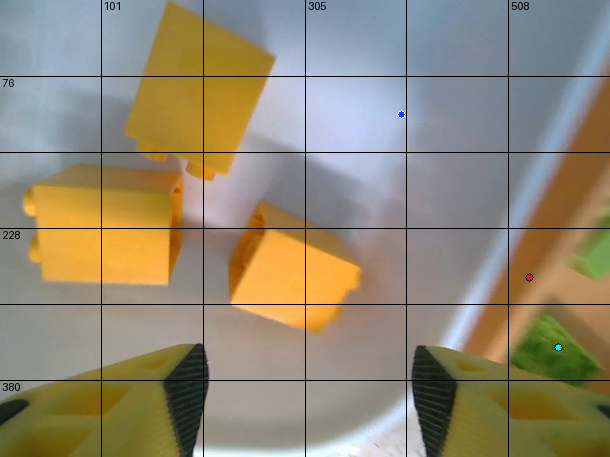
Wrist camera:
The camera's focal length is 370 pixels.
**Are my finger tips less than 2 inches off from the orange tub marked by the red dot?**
no

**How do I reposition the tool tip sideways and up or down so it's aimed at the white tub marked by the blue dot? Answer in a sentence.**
To center the white tub marked by the blue dot on the tool axis, the gripper moves 1.4 inches right and 1.8 inches up.

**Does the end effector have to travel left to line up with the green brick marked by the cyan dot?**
no

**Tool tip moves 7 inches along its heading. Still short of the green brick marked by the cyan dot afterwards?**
no

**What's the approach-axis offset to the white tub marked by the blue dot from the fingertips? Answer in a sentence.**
Moving straight along its axis, the tool tip reaches the level of the white tub marked by the blue dot after 3.3 inches.

